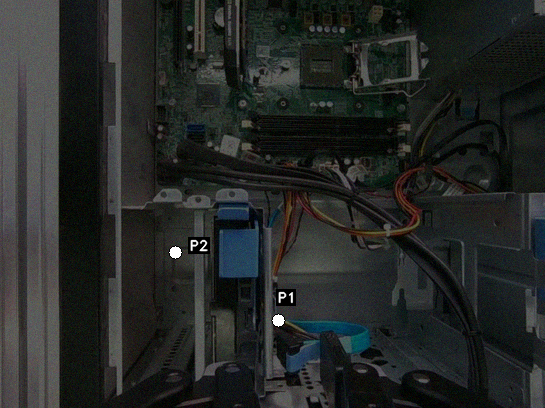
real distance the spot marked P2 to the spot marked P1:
14.3 centimeters
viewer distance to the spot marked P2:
33.1 centimeters
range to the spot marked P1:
23.4 centimeters
